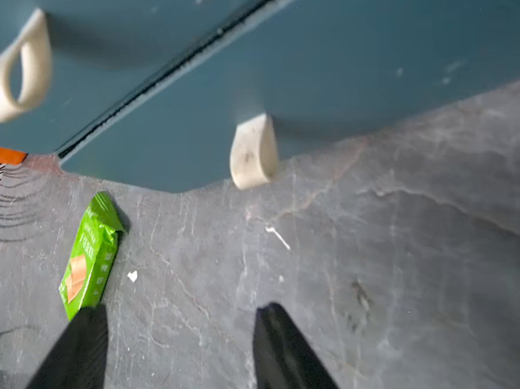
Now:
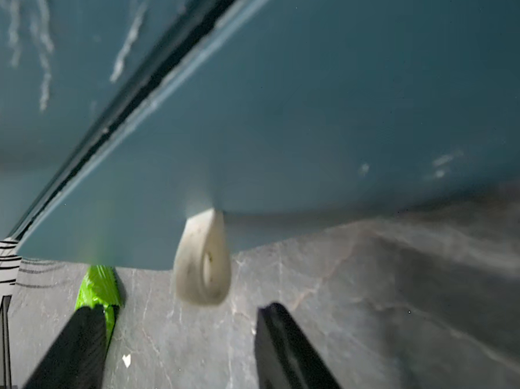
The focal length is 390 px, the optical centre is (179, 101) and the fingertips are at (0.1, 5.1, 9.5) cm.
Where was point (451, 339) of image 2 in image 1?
[435, 205]
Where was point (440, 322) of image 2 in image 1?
[428, 196]
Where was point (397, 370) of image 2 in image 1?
[393, 233]
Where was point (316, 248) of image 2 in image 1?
[327, 159]
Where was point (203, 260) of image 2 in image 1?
[263, 153]
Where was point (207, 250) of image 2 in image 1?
[266, 146]
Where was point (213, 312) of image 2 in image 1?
[227, 221]
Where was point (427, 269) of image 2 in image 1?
[420, 161]
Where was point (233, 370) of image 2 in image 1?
[248, 261]
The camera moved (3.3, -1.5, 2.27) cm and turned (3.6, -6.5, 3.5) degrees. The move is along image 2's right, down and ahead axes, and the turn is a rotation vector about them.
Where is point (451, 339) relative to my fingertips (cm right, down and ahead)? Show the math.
Same point in image 1: (435, 205)
Lens distortion: small
Without the rotation = (435, 205) rotated by (-3.6, 6.5, -3.5) degrees = (517, 223)
Parallax in y = 223 - 339 = -116 px
Pixels from centre = 223 - 101 = 122 px
Depth = (focal length * move down - pixels from centre * move ahead) / parallax = (390 * (-1.5) - 122 * 2.27) / (-116) = (-585 - 276.94) / (-116) = -861.94 / (-116) = 7.4 cm
Right of the camera: about 5.2 cm
Down from the camera: about 4.3 cm
Offset = (right, down, depth) - fingertips = (5.2, 4.3, 7.4) - (0.1, 5.1, 9.5) = (5.1, -0.8, -2.1) cm
Between the fingers? no
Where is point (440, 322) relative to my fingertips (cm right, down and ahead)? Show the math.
Same point in image 1: (428, 196)
Lens distortion: small
Without the rotation = (428, 196) rotated by (-3.6, 6.5, -3.5) degrees = (508, 213)
Parallax in y = 213 - 322 = -109 px
Pixels from centre = 213 - 101 = 112 px
Depth = (focal length * move down - pixels from centre * move ahead) / parallax = (390 * (-1.5) - 112 * 2.27) / (-109) = (-585 - 254.24) / (-109) = -839.24 / (-109) = 7.7 cm
Right of the camera: about 5.2 cm
Down from the camera: about 4.1 cm
Offset = (right, down, depth) - fingertips = (5.2, 4.1, 7.7) - (0.1, 5.1, 9.5) = (5.1, -1.0, -1.8) cm
Between the fingers? no
